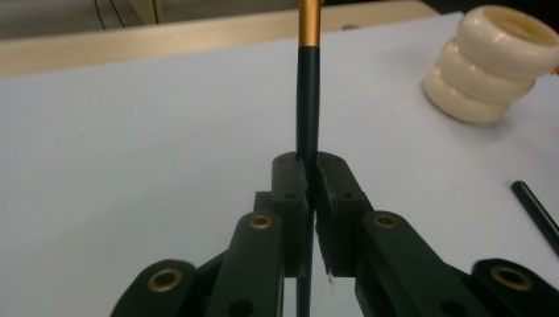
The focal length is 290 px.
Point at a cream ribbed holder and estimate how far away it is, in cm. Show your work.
Location: (501, 52)
Edge pixels: (450, 39), (529, 91)
Size in pixels = √((529 − 450)² + (91 − 39)²) = 95 px
Physical size ≈ 9.8 cm
Depth = focal length × physical size ÷ size in pixels = 290 × 9.8 ÷ 95 = 29.9 cm
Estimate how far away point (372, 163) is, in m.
0.275
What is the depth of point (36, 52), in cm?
31.5
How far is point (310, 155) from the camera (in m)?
0.091
